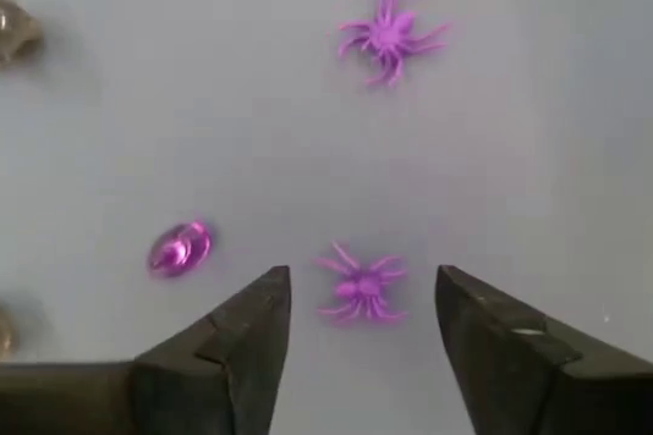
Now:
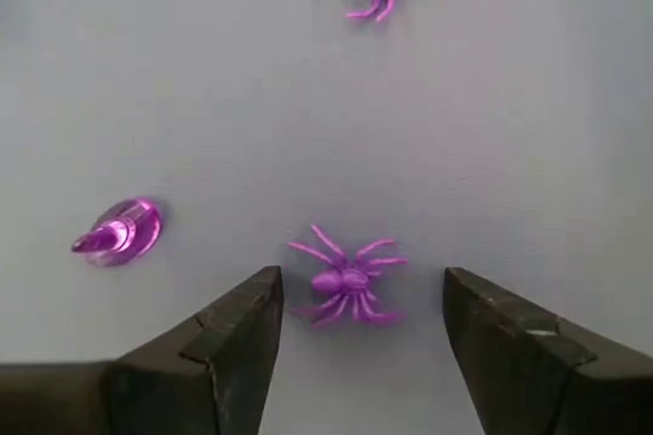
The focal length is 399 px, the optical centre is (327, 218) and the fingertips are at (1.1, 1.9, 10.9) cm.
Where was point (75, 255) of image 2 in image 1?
[142, 269]
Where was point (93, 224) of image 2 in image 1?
[154, 242]
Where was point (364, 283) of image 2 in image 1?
[376, 290]
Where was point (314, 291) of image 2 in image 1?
[335, 296]
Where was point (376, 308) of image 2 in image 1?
[386, 310]
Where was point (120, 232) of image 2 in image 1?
[180, 250]
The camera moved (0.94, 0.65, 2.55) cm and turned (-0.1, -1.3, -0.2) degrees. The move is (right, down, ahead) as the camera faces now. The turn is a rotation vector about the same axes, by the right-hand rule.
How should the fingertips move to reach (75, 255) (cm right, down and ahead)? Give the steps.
Match in image 1: (142, 269)
Lens distortion: small
With the camera's turn undone = (142, 269) rotated by (0.1, 1.3, 0.2) degrees = (153, 267)
Parallax in x = 153 - 75 = 78 px
Pixels from centre = 153 - 327 = -174 px
Depth = (focal length · move right - pixels from centre · move ahead) / parallax = (399 · 0.94 - (-174) · 2.55) / 78 = (375.06 - (-443.7)) / 78 = 818.76 / 78 = 10.5 cm
Right of the camera = (x - centre x) · depth / focal length = (75 - 327) · 10.5 / 399 = -6.6 cm
Down from the camera = (y - centre y) · depth / focal length = (255 - 218) · 10.5 / 399 = 1.0 cm
Offset = (right, down, depth) - fingertips = (-6.6, 1.0, 10.5) - (1.1, 1.9, 10.9) = (-7.7, -0.9, -0.4) cm
If I closed now, would that point be between the fingertips? no
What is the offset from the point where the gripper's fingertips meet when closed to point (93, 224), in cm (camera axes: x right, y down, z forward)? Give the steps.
Match in image 1: (154, 242)
Lens distortion: small
With the camera's turn undone = (154, 242) rotated by (0.1, 1.3, 0.2) degrees = (165, 240)
Parallax in x = 165 - 93 = 72 px
Pixels from centre = 165 - 327 = -162 px
Depth = (focal length · move right - pixels from centre · move ahead) / parallax = (399 · 0.94 - (-162) · 2.55) / 72 = (375.06 - (-413.1)) / 72 = 788.16 / 72 = 10.9 cm
Right of the camera = (x - centre x) · depth / focal length = (93 - 327) · 10.9 / 399 = -6.4 cm
Down from the camera = (y - centre y) · depth / focal length = (224 - 218) · 10.9 / 399 = 0.2 cm
Offset = (right, down, depth) - fingertips = (-6.4, 0.2, 10.9) - (1.1, 1.9, 10.9) = (-7.5, -1.7, 0.0) cm
If I closed now, would that point be between the fingertips? no
